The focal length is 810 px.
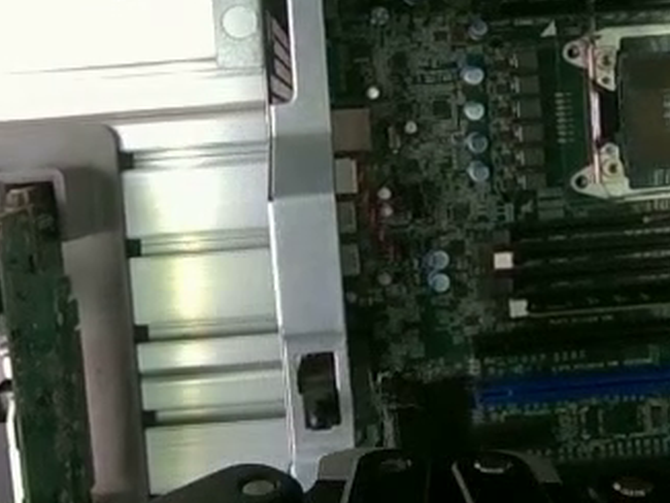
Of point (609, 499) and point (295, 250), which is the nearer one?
point (609, 499)

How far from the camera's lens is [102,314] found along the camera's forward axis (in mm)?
380

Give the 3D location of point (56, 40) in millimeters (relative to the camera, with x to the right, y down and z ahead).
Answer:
(-126, -96, 368)

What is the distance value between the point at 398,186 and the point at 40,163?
16.3 cm

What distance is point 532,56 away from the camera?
13.25 inches

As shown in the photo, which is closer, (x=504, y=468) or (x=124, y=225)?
(x=504, y=468)

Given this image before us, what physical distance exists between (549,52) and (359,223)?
0.110 m

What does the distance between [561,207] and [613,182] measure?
0.025 metres

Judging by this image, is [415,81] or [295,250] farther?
[415,81]

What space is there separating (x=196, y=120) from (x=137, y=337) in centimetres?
10.4

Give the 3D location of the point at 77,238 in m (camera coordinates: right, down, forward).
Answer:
(-0.116, -0.007, 0.373)

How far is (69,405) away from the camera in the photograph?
0.346 metres

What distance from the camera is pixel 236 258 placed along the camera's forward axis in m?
0.377

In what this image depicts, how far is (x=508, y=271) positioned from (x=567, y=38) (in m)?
0.104

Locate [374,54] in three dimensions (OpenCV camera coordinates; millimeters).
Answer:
(17, -85, 344)

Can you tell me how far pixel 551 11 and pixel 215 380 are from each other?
8.84 inches

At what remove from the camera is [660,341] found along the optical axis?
35.3cm

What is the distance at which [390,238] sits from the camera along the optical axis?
35.2 cm

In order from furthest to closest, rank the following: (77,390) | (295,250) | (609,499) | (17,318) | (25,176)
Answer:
(77,390) → (25,176) → (17,318) → (295,250) → (609,499)

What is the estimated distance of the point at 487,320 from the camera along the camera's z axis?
0.357 meters

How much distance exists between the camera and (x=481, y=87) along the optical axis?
13.50 inches

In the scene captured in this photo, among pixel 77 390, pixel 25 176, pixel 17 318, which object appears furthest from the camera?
pixel 77 390

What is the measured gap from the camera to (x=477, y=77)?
336 mm
